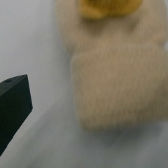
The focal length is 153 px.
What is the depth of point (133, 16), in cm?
10.4
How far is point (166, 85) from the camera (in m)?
0.10
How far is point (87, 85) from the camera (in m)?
0.10
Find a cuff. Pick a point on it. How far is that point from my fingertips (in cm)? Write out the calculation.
Where the fingertips would meet: at (110, 86), depth ~ 11.2 cm
Cuff: at (123, 85), depth ~ 9.3 cm
Forward = object depth - fingertip depth = 9.3 - 11.2 = -1.9 cm
Right of the fingertips ~ 0.7 cm
Down from the fingertips ~ -0.1 cm
Total distance = sqrt(forward**2 + right**2 + down**2) = sqrt((-1.9)**2 + 0.7**2 + (-0.1)**2) = 2.0 cm
